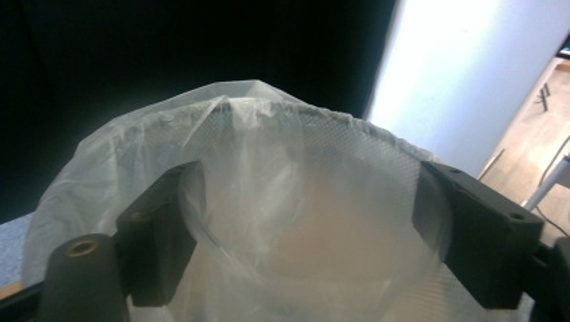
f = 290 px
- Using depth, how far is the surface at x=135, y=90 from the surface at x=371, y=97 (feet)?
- 4.4 ft
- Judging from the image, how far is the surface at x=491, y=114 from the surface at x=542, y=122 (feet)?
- 6.5 ft
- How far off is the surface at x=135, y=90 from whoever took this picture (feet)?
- 3.5 ft
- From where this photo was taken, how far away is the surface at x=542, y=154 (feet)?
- 7.2 ft
